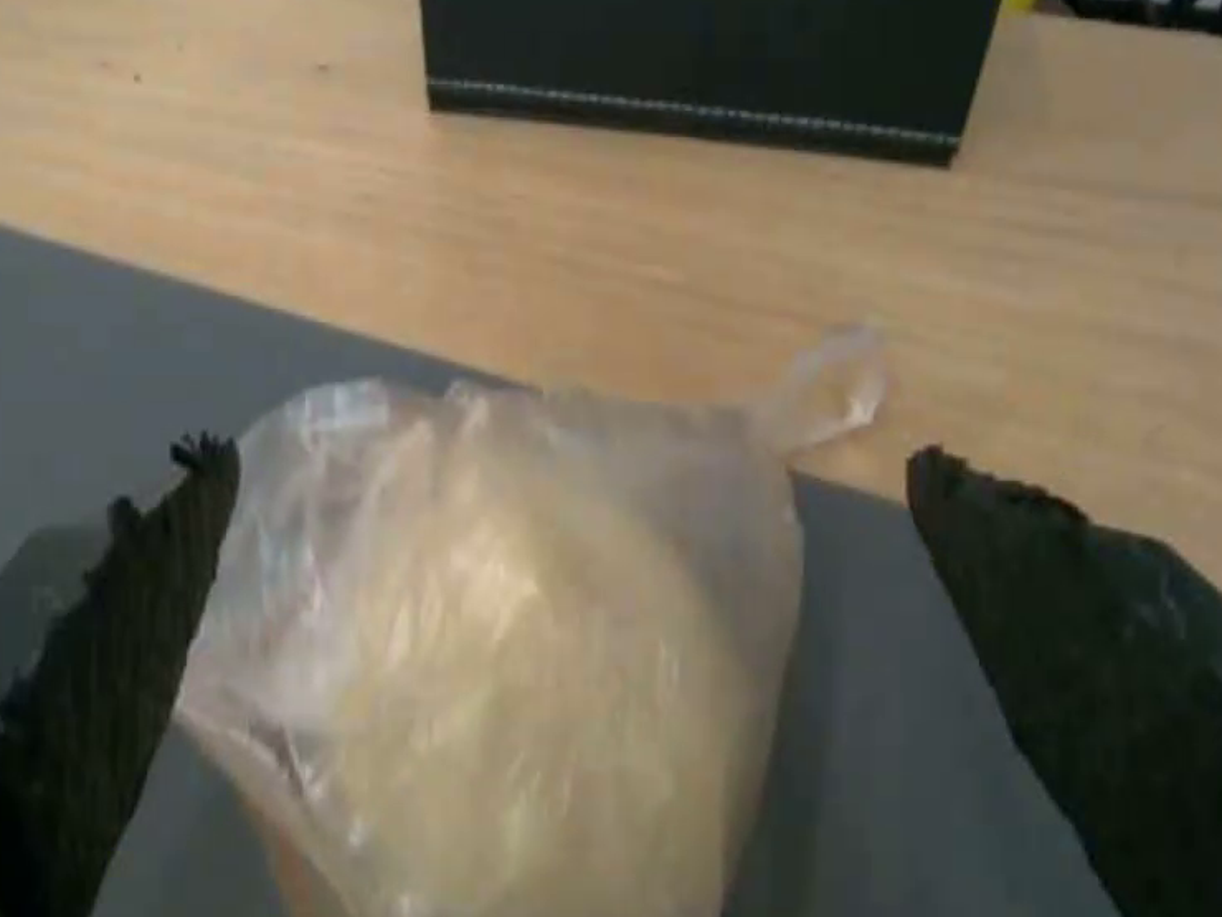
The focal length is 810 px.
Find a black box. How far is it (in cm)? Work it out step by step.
Location: (719, 4)
Opposite edges: (421, 19), (996, 19)
Span in the image = 996 − 421 = 575 px
Physical span ≈ 19.4 cm
Depth = focal length × physical span ÷ span in the image = 810 × 19.4 ÷ 575 = 27.3 cm
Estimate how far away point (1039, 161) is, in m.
0.281
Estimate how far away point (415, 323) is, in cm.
24.4
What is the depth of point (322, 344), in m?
0.240
